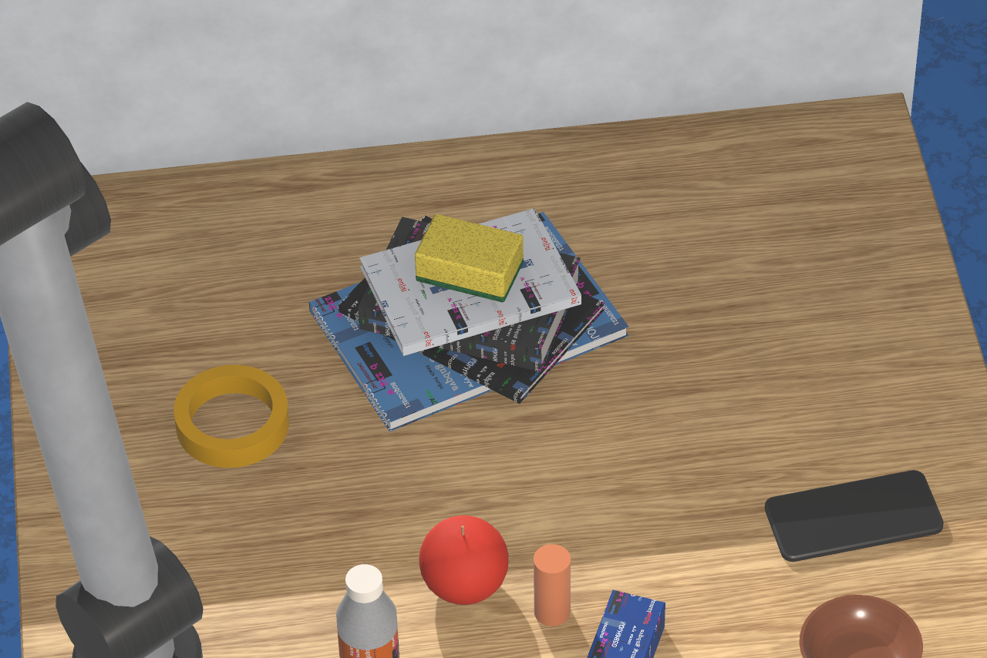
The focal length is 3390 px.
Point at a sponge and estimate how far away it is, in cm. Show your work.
Position in the image: (469, 257)
Opposite edges: (418, 245), (519, 270)
Size in the image = √((519 − 418)² + (270 − 245)²) = 104 px
Physical size ≈ 9.4 cm
Distance = focal length × physical size / size in the image = 3390 × 9.4 / 104 = 306.4 cm
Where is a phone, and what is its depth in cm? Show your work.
Position in the image: (853, 515)
Opposite edges: (773, 531), (934, 499)
Size in the image = √((934 − 773)² + (531 − 499)²) = 164 px
Physical size ≈ 14.8 cm
Distance = focal length × physical size / size in the image = 3390 × 14.8 / 164 = 305.9 cm
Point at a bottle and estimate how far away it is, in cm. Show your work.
Position in the image: (366, 617)
Opposite edges: (336, 613), (396, 610)
Size in the image = √((396 − 336)² + (613 − 610)²) = 60 px
Physical size ≈ 4.9 cm
Distance = focal length × physical size / size in the image = 3390 × 4.9 / 60 = 276.9 cm
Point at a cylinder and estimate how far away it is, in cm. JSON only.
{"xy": [552, 585], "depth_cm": 287.5}
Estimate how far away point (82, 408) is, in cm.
264.4
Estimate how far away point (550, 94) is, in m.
3.296
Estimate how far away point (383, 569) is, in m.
2.962
